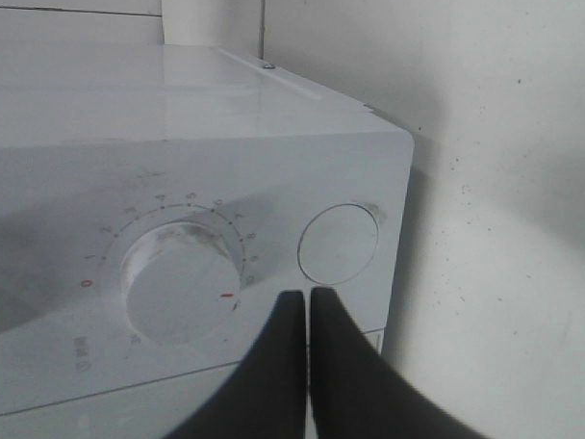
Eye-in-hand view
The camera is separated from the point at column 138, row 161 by 14.7 cm.
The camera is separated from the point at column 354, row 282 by 19.8 cm.
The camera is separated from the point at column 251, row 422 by 6.4 cm.
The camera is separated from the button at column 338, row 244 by 18.7 cm.
